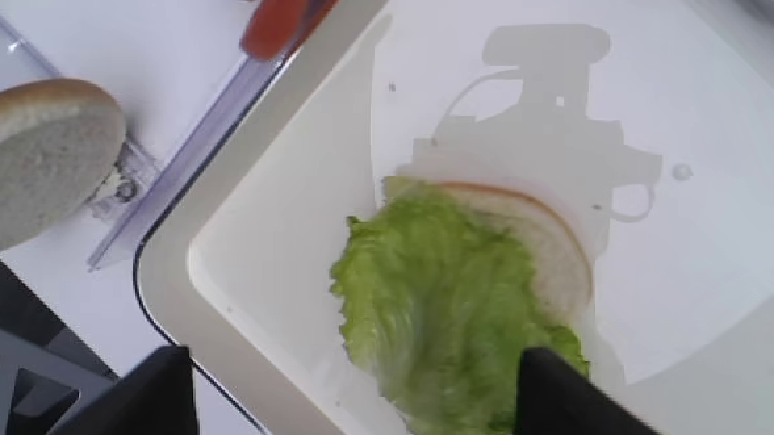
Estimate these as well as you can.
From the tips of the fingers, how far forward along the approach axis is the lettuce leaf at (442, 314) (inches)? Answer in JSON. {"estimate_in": 3.6}
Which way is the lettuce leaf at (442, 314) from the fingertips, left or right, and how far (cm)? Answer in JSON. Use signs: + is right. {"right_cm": 3.0}
